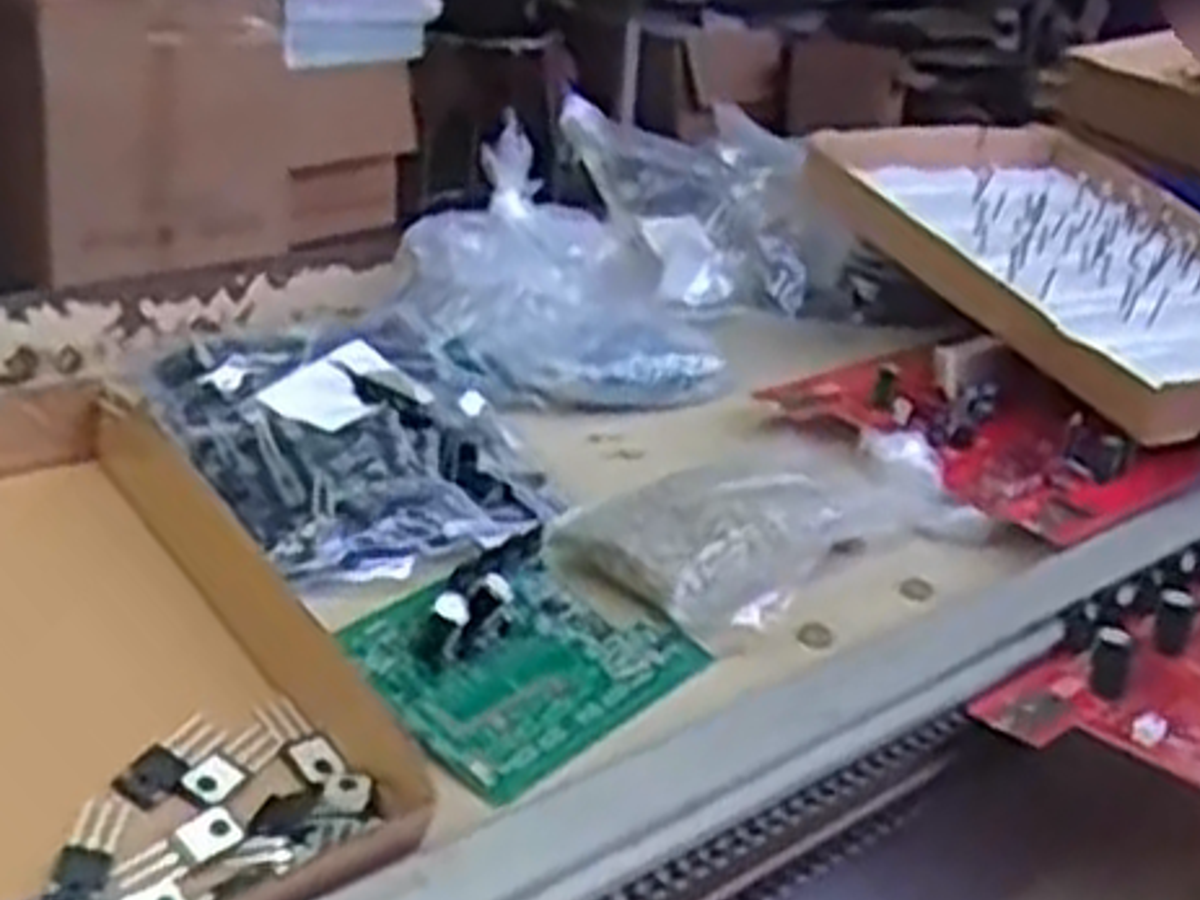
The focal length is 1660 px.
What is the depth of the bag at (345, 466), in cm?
76.7
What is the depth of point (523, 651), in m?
0.629
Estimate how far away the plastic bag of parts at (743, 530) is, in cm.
76.5
